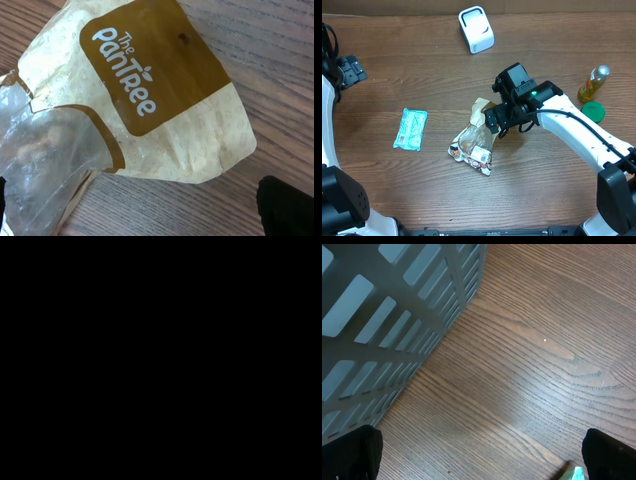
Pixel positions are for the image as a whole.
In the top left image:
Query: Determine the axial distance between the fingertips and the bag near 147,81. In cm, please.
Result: 4.9
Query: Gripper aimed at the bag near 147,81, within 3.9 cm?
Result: yep
